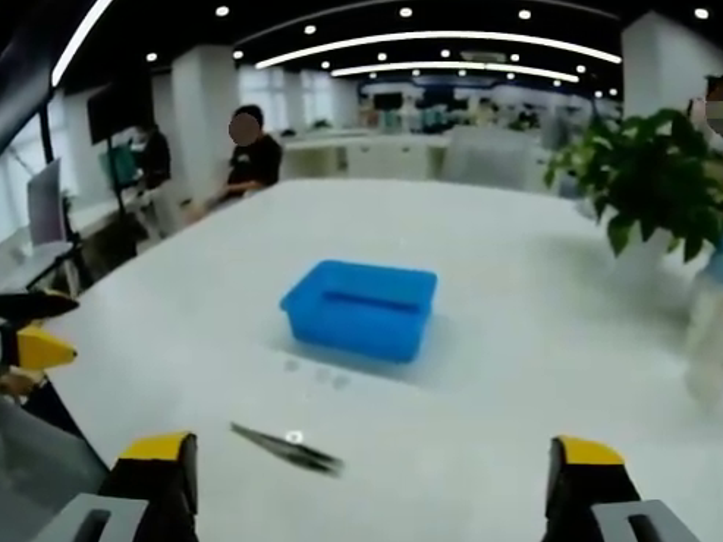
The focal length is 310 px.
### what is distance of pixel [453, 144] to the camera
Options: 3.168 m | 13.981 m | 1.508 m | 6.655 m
1.508 m

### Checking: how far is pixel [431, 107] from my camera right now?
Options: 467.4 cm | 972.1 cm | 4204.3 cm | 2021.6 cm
467.4 cm

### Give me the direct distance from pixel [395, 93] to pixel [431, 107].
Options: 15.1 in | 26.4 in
26.4 in

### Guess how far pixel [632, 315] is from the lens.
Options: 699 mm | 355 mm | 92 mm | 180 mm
355 mm

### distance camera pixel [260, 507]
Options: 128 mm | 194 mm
194 mm

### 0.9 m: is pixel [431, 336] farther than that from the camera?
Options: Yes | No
No

